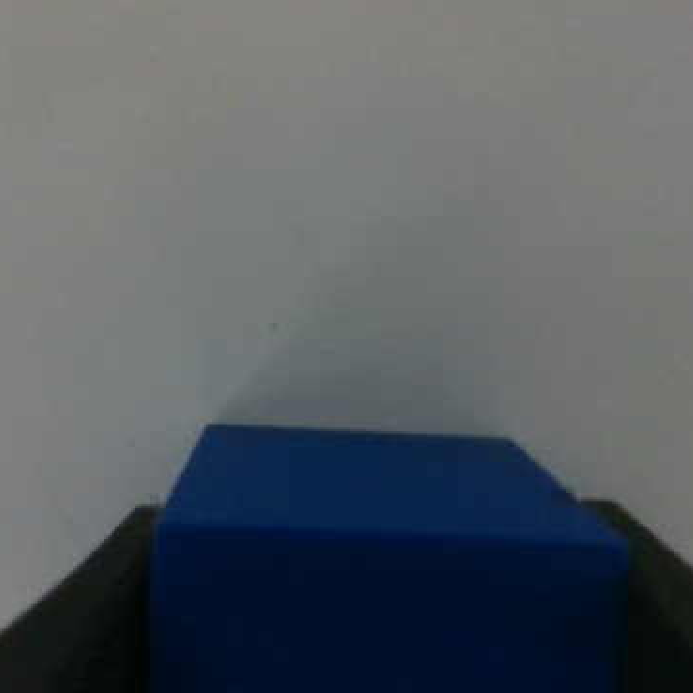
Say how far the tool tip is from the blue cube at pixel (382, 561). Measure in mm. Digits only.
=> 24
